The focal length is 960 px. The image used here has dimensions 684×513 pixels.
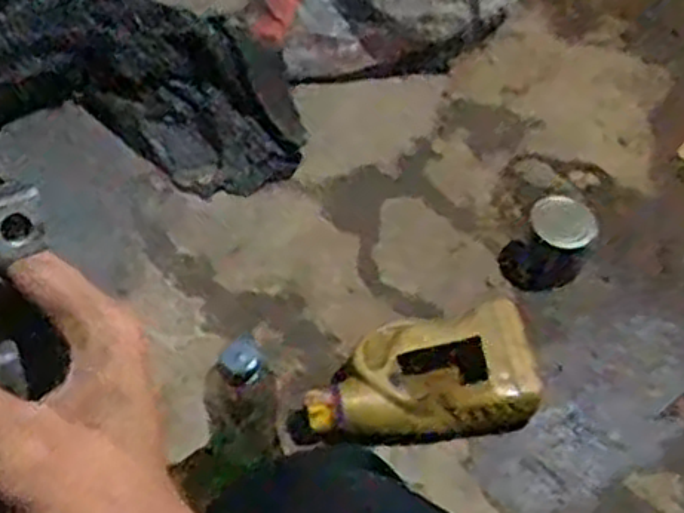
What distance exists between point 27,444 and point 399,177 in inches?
35.87

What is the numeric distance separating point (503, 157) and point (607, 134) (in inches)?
5.12

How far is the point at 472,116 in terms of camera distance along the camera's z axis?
1.23m

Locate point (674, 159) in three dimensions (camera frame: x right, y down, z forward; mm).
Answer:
(387, -113, 1134)

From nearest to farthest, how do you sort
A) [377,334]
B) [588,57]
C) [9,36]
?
[377,334], [9,36], [588,57]

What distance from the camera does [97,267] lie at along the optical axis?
3.476 ft

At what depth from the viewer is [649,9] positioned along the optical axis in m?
1.33

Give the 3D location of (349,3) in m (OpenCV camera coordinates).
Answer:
(0.009, -0.310, 1.172)

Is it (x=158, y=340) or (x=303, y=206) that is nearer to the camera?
(x=158, y=340)

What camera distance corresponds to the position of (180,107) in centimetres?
115.2

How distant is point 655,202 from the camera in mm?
1150

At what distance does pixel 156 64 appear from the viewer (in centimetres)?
113.8

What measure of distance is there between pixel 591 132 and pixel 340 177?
0.33 metres

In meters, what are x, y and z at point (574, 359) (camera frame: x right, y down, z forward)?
(0.235, 0.104, 0.977)

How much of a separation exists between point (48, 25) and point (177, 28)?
15.1 cm

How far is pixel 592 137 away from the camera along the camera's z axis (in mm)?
1219

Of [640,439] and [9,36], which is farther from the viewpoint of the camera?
[9,36]

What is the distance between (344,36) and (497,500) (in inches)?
23.55

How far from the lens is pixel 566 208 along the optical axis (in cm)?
101.2

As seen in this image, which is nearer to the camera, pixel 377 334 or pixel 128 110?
pixel 377 334

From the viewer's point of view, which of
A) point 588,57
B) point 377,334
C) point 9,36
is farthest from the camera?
point 588,57

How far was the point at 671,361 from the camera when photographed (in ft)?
3.28

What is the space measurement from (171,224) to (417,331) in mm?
326
